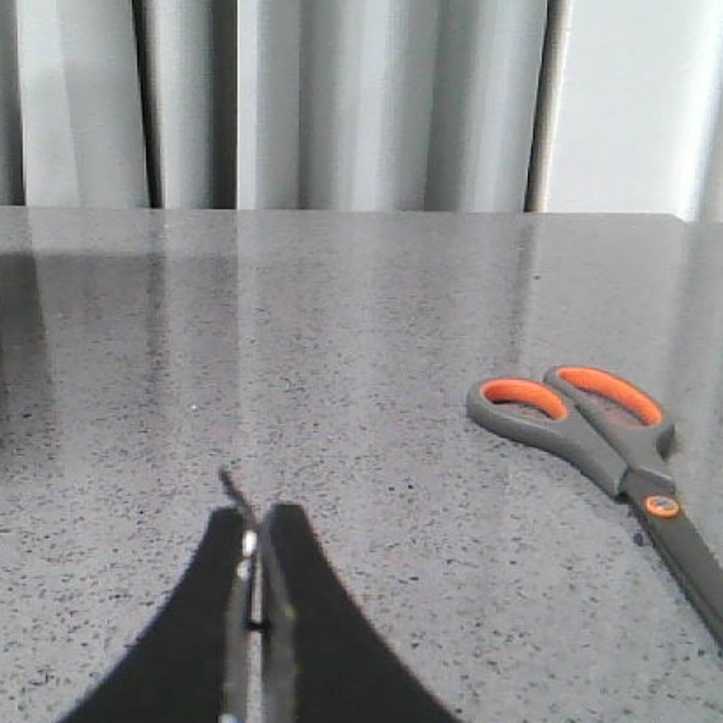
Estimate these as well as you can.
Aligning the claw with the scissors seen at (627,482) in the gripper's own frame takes 13.4 centimetres to the right and 9.1 centimetres down.
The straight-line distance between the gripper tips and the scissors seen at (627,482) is 23.9 centimetres.
